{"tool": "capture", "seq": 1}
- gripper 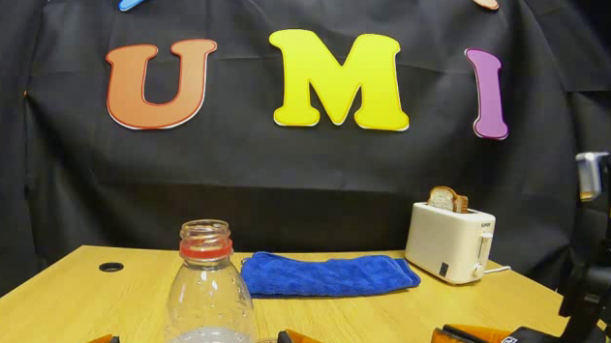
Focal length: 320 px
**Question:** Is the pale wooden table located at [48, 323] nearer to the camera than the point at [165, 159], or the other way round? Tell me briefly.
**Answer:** Pretty sure it's the pale wooden table located at [48, 323].

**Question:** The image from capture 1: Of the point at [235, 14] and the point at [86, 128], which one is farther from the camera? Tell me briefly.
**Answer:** Looks like the point at [235, 14].

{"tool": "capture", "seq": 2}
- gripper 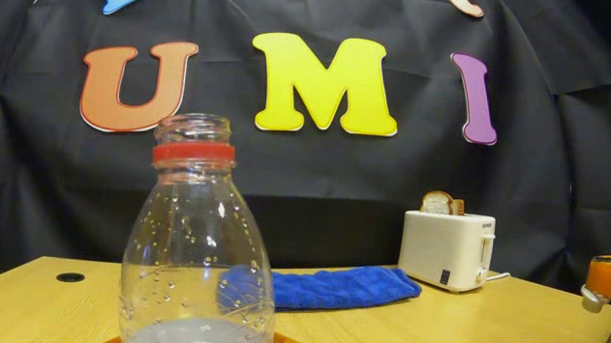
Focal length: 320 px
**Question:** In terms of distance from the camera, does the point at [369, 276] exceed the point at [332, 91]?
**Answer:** No

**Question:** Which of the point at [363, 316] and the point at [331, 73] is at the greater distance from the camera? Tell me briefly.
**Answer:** The point at [331, 73] is the farther one.

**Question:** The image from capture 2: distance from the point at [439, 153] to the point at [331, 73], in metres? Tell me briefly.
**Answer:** Close to 0.339m.

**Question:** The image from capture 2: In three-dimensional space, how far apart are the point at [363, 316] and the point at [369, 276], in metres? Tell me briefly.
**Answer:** I get 0.121m.

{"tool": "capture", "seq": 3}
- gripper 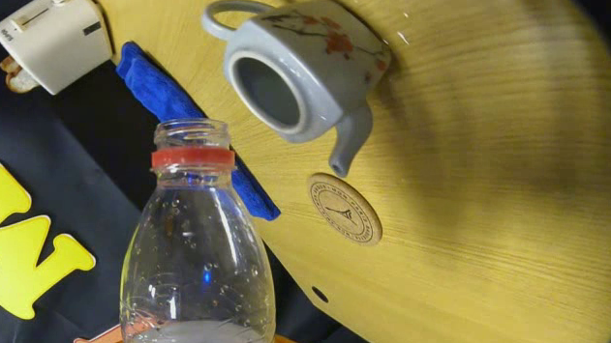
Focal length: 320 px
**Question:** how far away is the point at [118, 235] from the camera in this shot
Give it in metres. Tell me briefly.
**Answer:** It's about 0.511m away.

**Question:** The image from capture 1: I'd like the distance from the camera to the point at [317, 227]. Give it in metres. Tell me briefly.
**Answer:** Looks like 0.696m.

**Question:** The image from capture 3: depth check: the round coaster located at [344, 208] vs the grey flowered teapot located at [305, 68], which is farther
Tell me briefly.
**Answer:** The round coaster lies farther out.

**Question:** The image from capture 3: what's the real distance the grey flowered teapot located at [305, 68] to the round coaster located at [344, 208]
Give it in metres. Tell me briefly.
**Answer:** My estimate is 0.214m.

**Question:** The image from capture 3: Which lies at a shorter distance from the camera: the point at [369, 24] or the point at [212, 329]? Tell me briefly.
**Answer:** The point at [212, 329].

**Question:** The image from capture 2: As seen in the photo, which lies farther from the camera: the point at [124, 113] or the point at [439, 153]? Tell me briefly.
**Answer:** My answer is the point at [439, 153].

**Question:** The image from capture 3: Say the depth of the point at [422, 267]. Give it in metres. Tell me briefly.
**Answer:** Approximately 0.272m.

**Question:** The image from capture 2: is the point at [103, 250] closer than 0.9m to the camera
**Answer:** Yes

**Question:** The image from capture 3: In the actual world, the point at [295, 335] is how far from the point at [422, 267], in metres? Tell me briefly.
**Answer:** 0.693m or so.

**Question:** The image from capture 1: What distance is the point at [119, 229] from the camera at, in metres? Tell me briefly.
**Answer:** Close to 0.618m.

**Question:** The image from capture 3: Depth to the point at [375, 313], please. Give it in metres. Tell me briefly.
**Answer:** It's 0.448m away.

